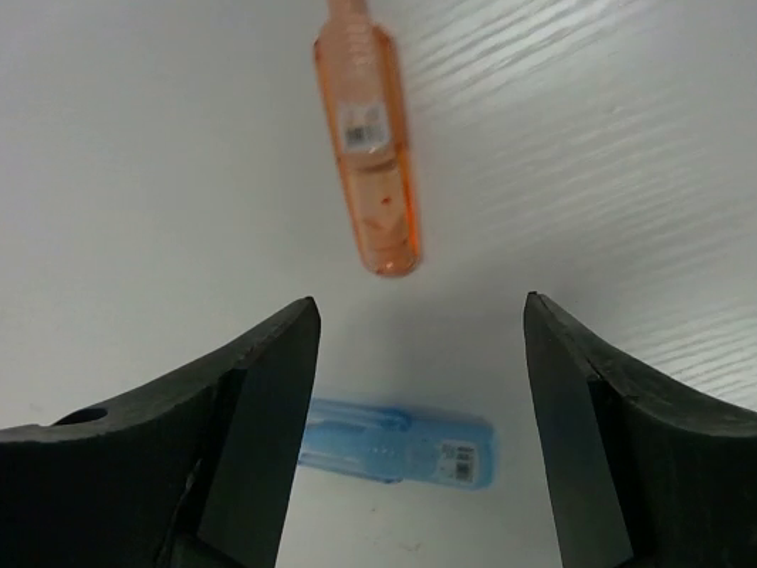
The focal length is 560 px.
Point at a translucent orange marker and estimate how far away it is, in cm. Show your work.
Pixel: (357, 66)
Endpoints: (324, 108), (402, 95)
Size in the image = √((402 - 324)² + (108 - 95)²) = 79 px
Physical size ≈ 2.7 cm
Distance from the camera = focal length · physical size / size in the image = 560 · 2.7 / 79 = 19.1 cm
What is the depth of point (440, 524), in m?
0.219
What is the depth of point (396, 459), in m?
0.202
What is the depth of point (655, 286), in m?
0.192
